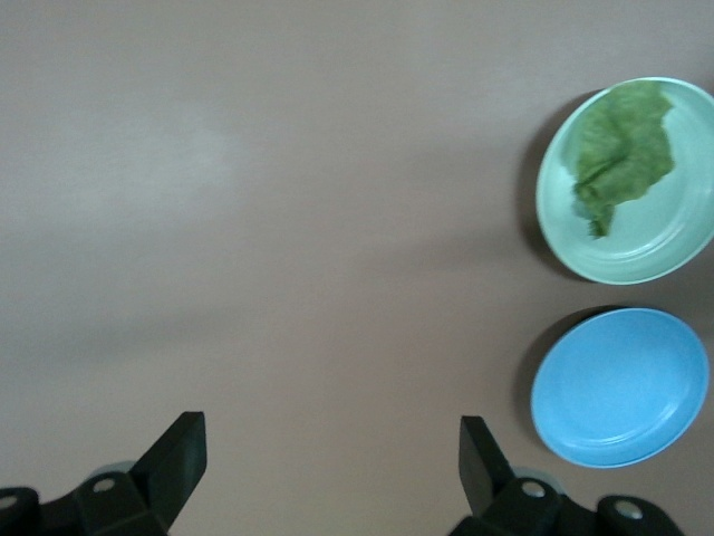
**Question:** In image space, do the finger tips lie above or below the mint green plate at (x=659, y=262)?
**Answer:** below

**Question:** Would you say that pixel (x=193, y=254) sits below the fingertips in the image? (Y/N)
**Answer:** N

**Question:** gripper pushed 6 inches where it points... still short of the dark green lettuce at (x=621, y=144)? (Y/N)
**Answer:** Y

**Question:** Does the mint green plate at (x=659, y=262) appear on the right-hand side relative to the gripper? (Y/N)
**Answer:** Y

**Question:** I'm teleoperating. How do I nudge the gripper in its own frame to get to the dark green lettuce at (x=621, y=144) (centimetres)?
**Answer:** 26 to the right; 16 up; 26 forward

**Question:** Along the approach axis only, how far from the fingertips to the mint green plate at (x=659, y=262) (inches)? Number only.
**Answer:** 11

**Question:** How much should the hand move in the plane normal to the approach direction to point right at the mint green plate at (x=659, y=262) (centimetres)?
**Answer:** 32 to the right; 5 up

